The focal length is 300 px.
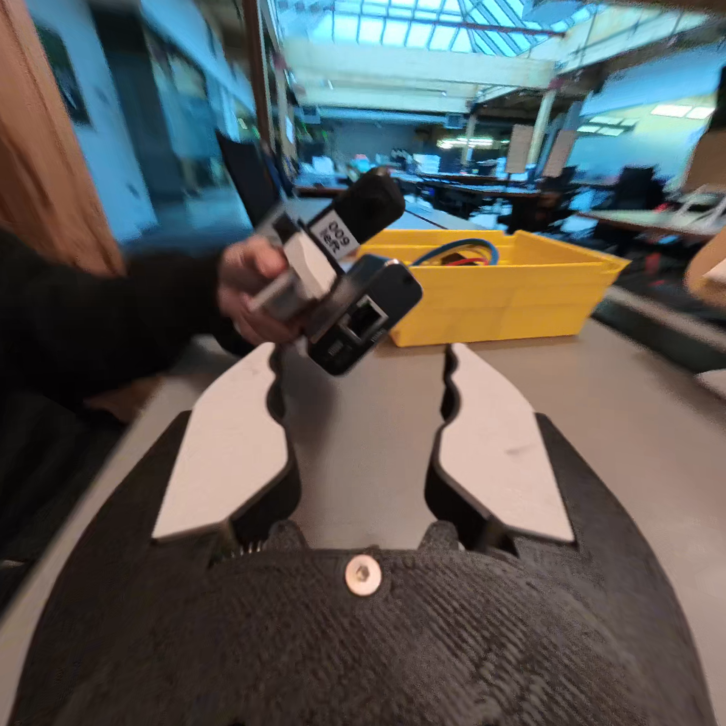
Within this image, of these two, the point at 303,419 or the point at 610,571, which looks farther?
the point at 303,419

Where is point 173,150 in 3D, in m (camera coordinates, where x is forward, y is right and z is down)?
(4.427, -2.756, -3.086)

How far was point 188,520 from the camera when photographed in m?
0.062

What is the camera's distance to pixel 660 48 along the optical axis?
15.318ft

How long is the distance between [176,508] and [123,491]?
0.046ft

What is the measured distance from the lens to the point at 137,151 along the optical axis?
4.334 meters

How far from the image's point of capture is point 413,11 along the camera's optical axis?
16.343 feet

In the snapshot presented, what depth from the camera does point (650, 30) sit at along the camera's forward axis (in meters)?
4.490

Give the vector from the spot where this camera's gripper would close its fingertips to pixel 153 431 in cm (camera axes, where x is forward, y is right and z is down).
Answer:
(9.9, -16.7, 6.3)

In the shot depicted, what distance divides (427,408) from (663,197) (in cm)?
473.4

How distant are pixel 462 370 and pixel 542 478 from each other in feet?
0.146

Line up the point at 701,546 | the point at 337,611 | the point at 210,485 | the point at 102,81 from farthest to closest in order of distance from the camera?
the point at 102,81
the point at 701,546
the point at 210,485
the point at 337,611

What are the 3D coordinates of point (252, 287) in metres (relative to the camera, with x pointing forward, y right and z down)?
(0.264, -0.096, -0.065)

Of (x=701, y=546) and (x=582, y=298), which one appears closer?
(x=701, y=546)

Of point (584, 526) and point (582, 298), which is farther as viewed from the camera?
point (582, 298)

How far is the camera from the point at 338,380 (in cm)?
31.4

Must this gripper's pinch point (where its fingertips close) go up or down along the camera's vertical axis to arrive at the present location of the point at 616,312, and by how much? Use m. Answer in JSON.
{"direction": "up", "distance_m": 0.075}

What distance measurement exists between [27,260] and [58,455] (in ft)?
0.619

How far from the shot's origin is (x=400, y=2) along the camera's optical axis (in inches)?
192.99

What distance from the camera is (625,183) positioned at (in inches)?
138.99

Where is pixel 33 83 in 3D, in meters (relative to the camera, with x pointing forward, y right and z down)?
(0.540, -0.585, -0.495)

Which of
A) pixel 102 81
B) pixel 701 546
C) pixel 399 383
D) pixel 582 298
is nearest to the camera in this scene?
pixel 701 546

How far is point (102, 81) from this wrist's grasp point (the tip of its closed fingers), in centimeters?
582.4

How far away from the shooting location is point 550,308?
38.0 cm

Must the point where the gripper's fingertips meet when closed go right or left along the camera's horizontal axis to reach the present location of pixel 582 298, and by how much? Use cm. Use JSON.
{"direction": "right", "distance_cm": 27.4}

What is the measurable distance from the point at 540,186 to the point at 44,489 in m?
3.814

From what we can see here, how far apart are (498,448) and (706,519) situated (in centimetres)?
24.7
